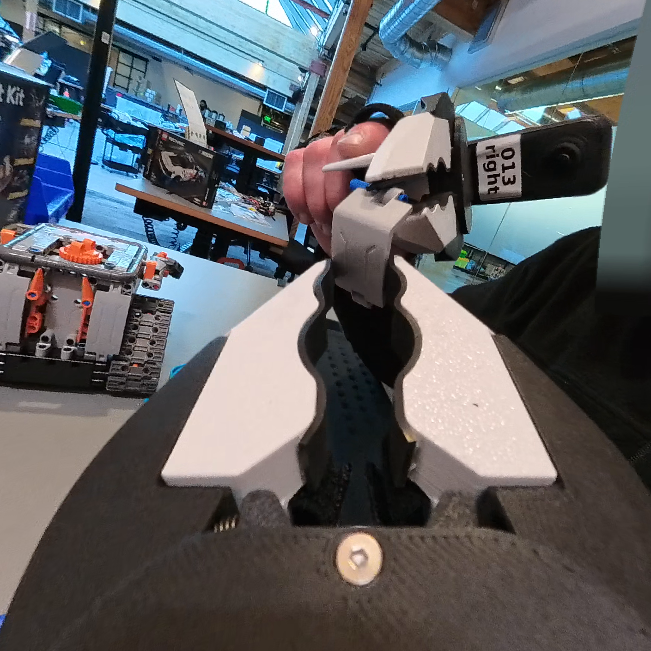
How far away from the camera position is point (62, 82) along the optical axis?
3.929 metres

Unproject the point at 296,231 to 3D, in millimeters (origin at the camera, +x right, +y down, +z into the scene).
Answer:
(-288, -1016, 3986)

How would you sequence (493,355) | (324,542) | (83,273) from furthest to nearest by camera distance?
(83,273), (493,355), (324,542)

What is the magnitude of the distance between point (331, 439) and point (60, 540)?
320mm

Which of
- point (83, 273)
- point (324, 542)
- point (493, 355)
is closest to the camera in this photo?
point (324, 542)

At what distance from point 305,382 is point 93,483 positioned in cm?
4.0

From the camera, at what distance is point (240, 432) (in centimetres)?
7.4

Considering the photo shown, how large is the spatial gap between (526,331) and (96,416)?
1.284ft

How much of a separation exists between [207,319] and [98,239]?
0.209 meters

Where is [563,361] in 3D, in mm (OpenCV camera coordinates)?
(202, 30, 297)

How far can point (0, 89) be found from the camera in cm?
39.8

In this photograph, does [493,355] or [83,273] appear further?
[83,273]

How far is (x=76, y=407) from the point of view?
33.3 centimetres

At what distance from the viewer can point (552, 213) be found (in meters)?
2.960

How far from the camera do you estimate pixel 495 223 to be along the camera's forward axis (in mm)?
3511

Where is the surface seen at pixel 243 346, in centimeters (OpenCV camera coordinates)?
(-1.9, 0.5, 9.4)

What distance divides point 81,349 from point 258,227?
1.619m

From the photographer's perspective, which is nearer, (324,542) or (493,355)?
(324,542)

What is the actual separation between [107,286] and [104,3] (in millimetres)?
1495

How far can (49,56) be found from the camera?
374.4 centimetres

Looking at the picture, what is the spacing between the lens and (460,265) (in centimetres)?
424.8

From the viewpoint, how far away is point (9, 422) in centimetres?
30.1
